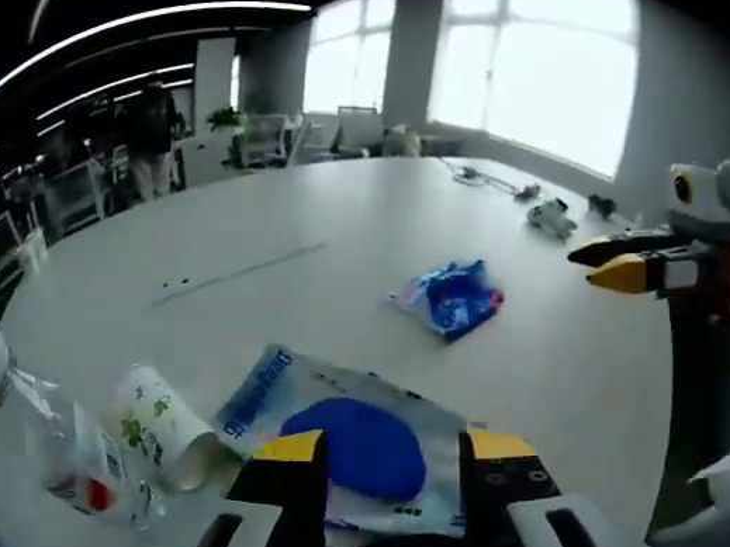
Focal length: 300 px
**Question:** The blue snack packet at <452, 295> is how far from the paper cup at <165, 428>? Tell me briefly.
**Answer:** Best guess: 0.327 meters.

**Question:** What's the range from the camera to the paper cup at <165, 428>? Tell me briefly.
**Answer:** Roughly 0.141 meters from the viewpoint.

**Question:** I'd like the distance from the camera to the blue snack packet at <452, 295>. Tell me briefly.
**Answer:** Maybe 0.355 meters.

**Question:** Estimate the camera's range to point <561, 197>. Tell me briefly.
**Answer:** 1.121 meters.

**Question:** What distance is point <336, 450> from the camera at? Tell me briefly.
**Answer:** I'd estimate 0.187 meters.

